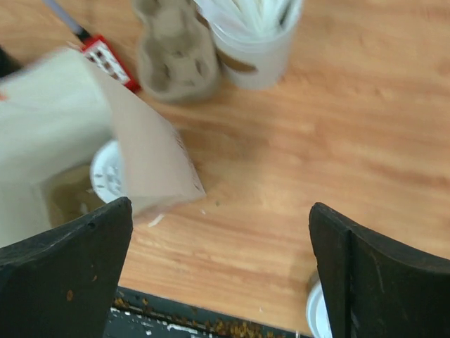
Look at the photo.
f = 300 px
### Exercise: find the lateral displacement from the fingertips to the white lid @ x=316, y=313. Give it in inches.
Right 4.0 in.

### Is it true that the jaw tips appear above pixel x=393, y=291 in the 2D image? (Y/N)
Y.

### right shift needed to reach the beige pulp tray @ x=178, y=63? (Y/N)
N.

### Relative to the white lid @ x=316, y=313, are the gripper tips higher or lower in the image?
Higher.

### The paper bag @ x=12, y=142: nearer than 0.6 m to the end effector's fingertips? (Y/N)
Y.

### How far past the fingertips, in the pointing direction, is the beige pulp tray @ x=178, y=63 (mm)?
316 mm.

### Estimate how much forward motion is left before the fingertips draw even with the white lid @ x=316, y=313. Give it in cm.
0.8 cm.

